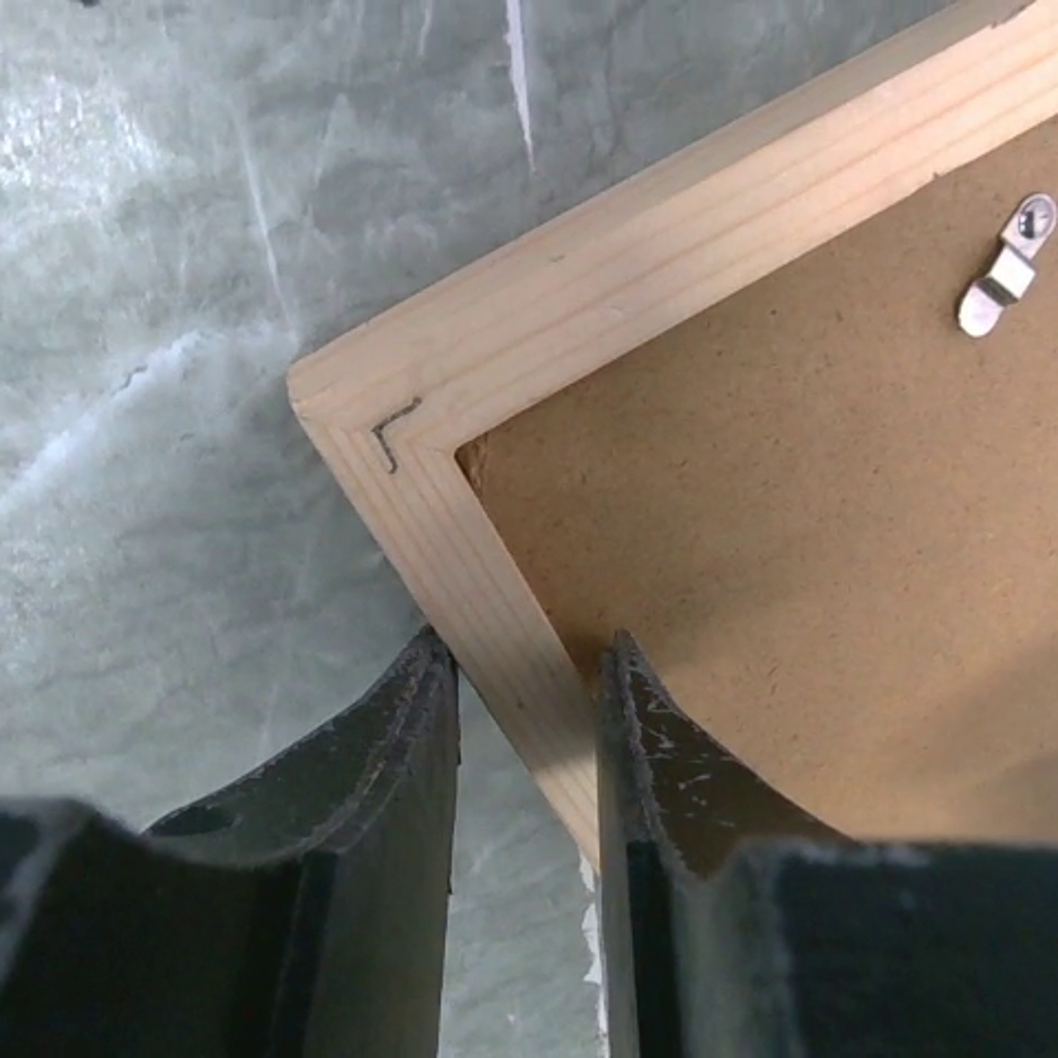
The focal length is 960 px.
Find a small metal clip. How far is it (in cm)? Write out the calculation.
Location: (1028, 230)
Opposite edges: (972, 333), (1051, 198)
Span in the image = sqrt((1051 - 972)**2 + (333 - 198)**2) = 156 px
Physical span ~ 2.3 cm
Depth = focal length * physical span / span in the image = 960 * 2.3 / 156 = 14.2 cm
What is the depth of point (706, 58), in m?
0.13
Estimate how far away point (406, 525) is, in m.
0.12
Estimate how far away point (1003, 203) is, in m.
0.14
